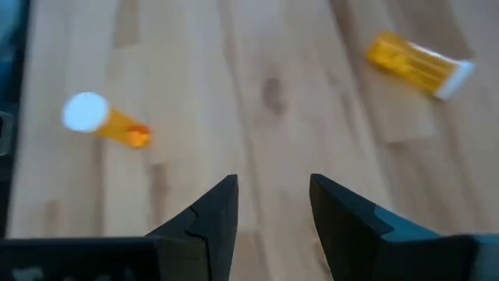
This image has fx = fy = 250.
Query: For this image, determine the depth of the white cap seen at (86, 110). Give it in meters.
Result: 0.163 meters
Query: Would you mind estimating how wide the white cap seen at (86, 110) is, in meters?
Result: 0.031 meters
